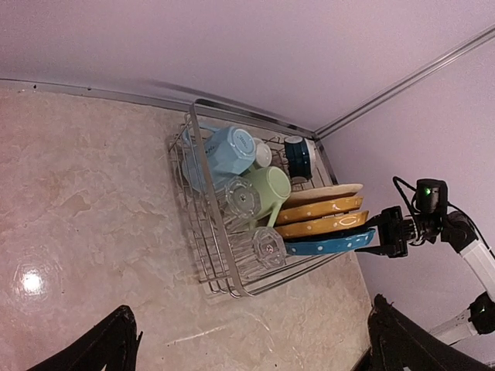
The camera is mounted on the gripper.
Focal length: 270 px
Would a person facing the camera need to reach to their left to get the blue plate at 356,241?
Yes.
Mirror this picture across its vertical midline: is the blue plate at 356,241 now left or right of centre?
Left.
